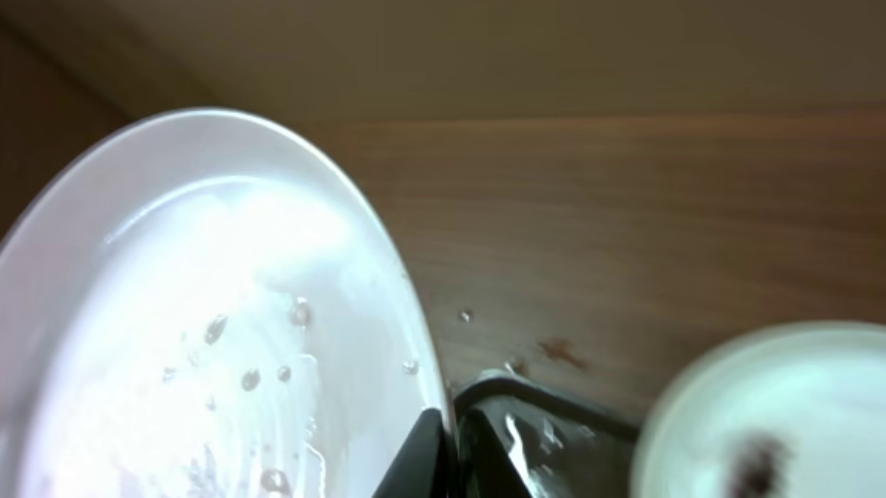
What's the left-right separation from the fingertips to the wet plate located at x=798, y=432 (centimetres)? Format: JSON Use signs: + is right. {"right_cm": 16.7}
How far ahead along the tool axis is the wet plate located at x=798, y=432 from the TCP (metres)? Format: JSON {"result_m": 0.111}
